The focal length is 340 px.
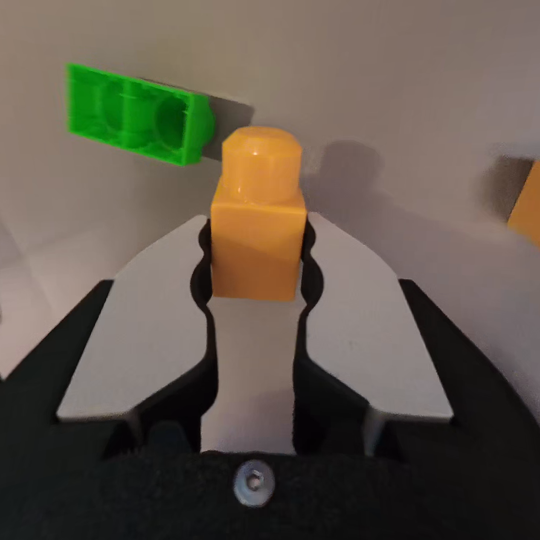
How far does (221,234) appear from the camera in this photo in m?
0.115

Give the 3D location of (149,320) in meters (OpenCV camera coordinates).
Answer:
(-0.028, 0.011, 0.081)

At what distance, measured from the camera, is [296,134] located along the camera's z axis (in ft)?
0.566

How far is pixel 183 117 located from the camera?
0.596ft

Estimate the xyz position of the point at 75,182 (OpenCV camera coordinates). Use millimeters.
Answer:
(-129, -59, 219)

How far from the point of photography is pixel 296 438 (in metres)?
0.255

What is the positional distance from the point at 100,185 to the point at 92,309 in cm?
16.2

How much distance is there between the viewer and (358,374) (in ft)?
0.232

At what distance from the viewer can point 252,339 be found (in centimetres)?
23.4

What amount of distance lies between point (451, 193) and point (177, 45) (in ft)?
0.515

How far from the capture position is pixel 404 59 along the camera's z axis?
0.484ft

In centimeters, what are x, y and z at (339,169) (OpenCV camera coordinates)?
(3.5, -5.2, 17.5)

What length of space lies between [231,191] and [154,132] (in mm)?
86

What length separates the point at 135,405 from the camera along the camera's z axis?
64 mm

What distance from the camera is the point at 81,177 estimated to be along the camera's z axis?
21.7cm

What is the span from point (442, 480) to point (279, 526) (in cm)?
2.6
